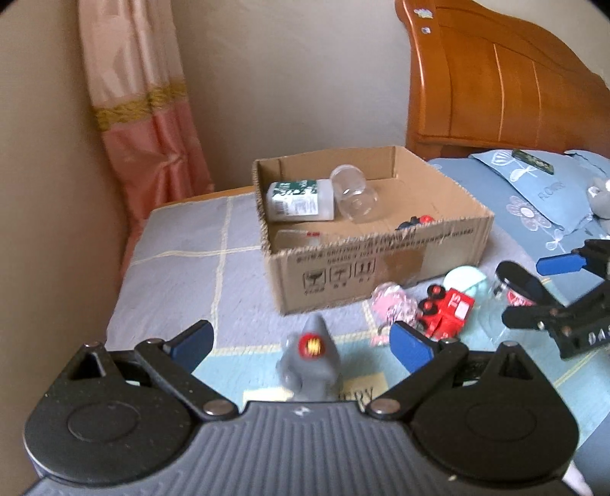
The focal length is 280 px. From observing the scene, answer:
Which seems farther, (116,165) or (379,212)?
(116,165)

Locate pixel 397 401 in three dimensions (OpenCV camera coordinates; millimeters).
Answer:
(24, 36, 61)

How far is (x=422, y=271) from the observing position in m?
0.281

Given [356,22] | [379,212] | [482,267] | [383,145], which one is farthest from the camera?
[383,145]

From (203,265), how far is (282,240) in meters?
0.103

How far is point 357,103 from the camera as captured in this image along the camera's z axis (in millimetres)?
873

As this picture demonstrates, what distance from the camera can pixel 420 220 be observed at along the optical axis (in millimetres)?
321

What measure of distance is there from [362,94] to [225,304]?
0.878 metres

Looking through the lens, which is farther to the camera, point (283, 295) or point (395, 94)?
point (395, 94)

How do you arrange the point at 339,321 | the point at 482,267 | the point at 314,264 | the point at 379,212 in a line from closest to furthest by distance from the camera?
1. the point at 314,264
2. the point at 339,321
3. the point at 482,267
4. the point at 379,212

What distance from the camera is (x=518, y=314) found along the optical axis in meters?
0.156

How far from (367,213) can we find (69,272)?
21.55 inches

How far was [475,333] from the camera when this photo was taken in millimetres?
240

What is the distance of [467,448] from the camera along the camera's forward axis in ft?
0.135

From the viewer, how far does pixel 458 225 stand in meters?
0.252

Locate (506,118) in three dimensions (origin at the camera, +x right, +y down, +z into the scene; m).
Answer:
(0.760, -0.509, 0.755)

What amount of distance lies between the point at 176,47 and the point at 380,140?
76.6 centimetres

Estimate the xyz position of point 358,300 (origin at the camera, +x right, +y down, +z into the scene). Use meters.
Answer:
(0.058, 0.045, 0.285)

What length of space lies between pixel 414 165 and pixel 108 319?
2.276ft

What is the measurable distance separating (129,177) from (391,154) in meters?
0.605

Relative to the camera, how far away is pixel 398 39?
72.2 centimetres

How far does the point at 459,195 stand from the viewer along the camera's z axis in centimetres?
31.6

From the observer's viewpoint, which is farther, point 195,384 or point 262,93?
point 262,93
